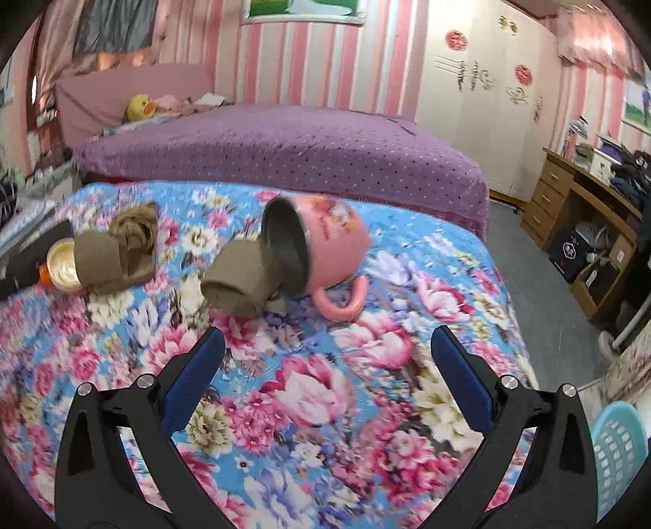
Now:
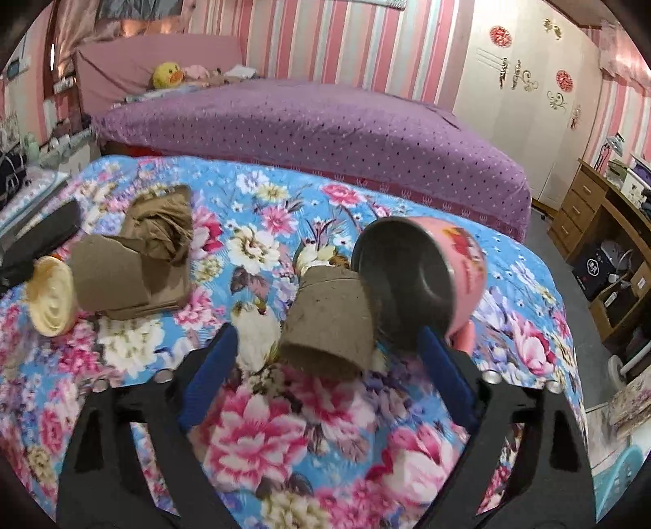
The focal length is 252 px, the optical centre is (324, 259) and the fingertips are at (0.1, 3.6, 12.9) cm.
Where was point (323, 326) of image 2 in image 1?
[227, 270]
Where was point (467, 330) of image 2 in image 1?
[357, 283]
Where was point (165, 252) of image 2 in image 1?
[139, 242]
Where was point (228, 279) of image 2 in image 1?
[180, 260]
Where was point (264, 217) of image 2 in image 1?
[209, 219]
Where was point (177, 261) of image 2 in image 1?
[147, 251]
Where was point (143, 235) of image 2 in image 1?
[124, 232]
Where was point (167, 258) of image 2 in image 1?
[140, 247]
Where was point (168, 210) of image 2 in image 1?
[139, 214]
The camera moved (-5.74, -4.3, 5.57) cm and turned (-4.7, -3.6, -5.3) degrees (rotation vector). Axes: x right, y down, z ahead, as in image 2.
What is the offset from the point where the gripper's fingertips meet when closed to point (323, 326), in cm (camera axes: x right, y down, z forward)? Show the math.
Match in image 1: (227, 270)
Lens distortion: small
Without the rotation = (227, 270) rotated by (4.7, 3.6, 5.3) degrees = (245, 241)
Parallax in y = 241 - 326 = -85 px
Pixels from centre = 241 - 259 = -18 px
Depth = (focal length * move down - pixels from centre * move ahead) / parallax = (252 * (-4.3) - (-18) * 5.57) / (-85) = (-1083.6 - (-100.26)) / (-85) = -983.34 / (-85) = 11.6 cm
Right of the camera: about -0.1 cm
Down from the camera: about 3.2 cm
Offset = (right, down, depth) - fingertips = (-0.1, 3.2, 11.6) - (0.1, 3.6, 12.9) = (-0.2, -0.4, -1.3) cm
Between the fingers? yes
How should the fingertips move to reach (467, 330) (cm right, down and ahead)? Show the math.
Match in image 1: (357, 283)
Lens distortion: too large to triangulate
Estimated depth: about 14.7 cm
Right of the camera: about 9.7 cm
Down from the camera: about 4.9 cm
Offset = (right, down, depth) - fingertips = (9.7, 4.9, 14.7) - (0.1, 3.6, 12.9) = (9.6, 1.3, 1.8) cm
Between the fingers? no
